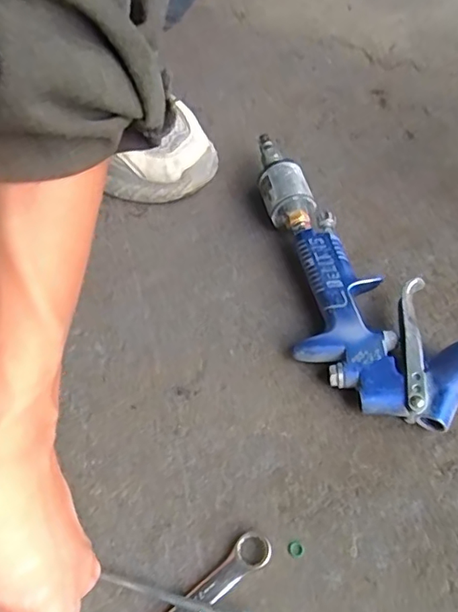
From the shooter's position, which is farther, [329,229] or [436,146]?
[436,146]

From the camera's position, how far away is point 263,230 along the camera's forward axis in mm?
441

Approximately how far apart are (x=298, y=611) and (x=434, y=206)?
338 mm

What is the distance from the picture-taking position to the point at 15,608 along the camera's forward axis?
0.691ft

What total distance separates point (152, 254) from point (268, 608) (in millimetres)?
281

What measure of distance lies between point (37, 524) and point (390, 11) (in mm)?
649

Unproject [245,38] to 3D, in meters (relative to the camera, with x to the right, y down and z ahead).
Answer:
(0.021, -0.294, 0.616)

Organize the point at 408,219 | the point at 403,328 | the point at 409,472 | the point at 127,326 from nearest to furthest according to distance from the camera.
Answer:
the point at 409,472 < the point at 403,328 < the point at 127,326 < the point at 408,219

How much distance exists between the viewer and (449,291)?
38.1cm

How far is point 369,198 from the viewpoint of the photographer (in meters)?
0.45

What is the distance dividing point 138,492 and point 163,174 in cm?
25.7

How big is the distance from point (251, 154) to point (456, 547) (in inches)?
14.65

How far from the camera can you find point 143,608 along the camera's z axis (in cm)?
27.3

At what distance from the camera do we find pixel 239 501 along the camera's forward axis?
1.001ft

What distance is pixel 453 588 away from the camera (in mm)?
263

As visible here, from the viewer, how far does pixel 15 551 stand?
0.700ft

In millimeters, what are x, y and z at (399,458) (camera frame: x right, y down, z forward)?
(109, 97, 311)

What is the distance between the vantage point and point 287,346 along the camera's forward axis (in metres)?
0.37

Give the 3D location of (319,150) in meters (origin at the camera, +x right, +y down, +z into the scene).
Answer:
(0.084, -0.140, 0.486)

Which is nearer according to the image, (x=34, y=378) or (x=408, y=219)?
(x=34, y=378)

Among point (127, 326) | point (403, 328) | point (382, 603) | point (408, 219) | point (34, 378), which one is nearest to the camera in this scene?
point (34, 378)

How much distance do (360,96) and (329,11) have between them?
162 mm

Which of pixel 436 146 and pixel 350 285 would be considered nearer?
pixel 350 285
